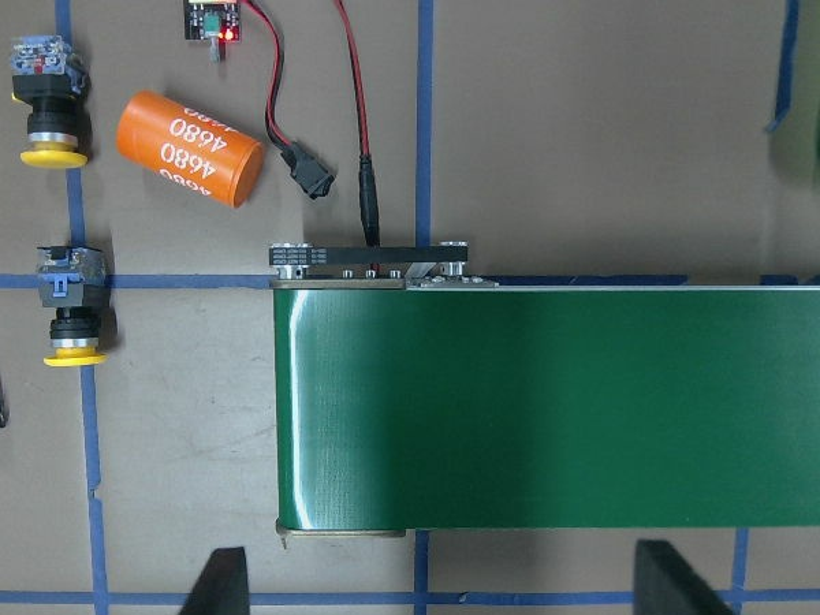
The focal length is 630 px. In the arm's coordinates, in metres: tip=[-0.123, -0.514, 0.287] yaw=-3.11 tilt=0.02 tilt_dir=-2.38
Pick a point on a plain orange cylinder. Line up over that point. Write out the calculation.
Plain orange cylinder: at (161, 135)
Where the gripper would land: (404, 390)
Gap right in the image ≈ -0.144 m
Gap up in the image ≈ 0.157 m
Image right, in the arm's axes = (cos(yaw), sin(yaw)) = (cos(-3.11), sin(-3.11)) = (-1.000, -0.032)
Image up, in the arm's axes = (-sin(yaw), cos(yaw)) = (0.032, -1.000)
Move = gap right × image right + gap up × image up = -0.144 × (-1.000, -0.032) + 0.157 × (0.032, -1.000) = (0.149, -0.152) m
Goal = tip + move = (-0.123, -0.514) + (0.149, -0.152) = (0.026, -0.666) m
Length of the move = √(0.149² + (-0.152)²) = 0.213 m
Lined up before moving (within 0.02 m)? 0.213 ≥ 0.02, so no
